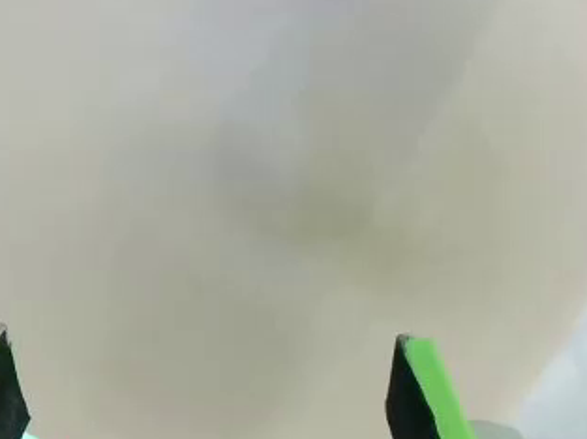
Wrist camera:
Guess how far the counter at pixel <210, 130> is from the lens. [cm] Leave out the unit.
34.3
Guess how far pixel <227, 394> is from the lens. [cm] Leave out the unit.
39.0
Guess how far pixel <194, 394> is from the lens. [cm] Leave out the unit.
39.2
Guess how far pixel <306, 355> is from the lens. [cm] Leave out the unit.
37.8
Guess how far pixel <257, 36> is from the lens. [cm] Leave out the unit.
32.6
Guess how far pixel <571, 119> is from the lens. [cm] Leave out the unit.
32.8
